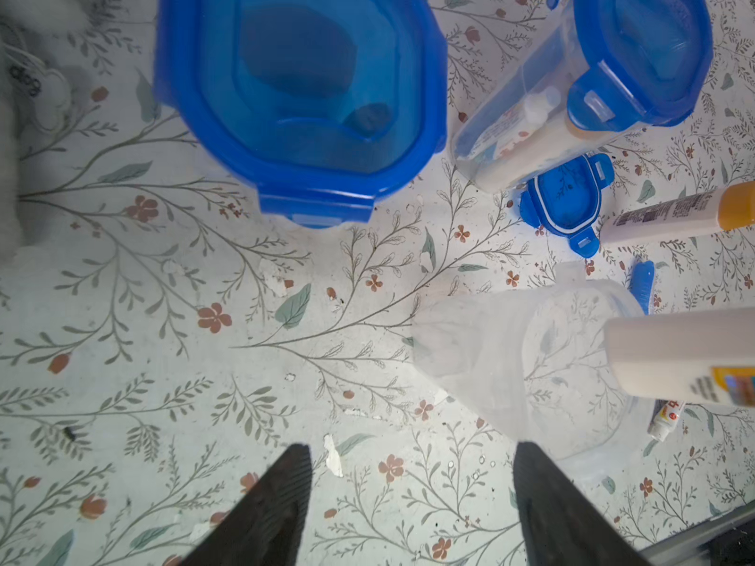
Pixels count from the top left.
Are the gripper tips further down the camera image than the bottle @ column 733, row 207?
Yes
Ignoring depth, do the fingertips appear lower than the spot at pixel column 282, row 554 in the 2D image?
No
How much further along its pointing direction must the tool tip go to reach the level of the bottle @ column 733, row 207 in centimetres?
16 centimeters
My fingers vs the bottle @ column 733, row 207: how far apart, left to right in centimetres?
Right 23 centimeters
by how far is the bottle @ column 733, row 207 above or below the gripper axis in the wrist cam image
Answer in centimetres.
Up 3 centimeters
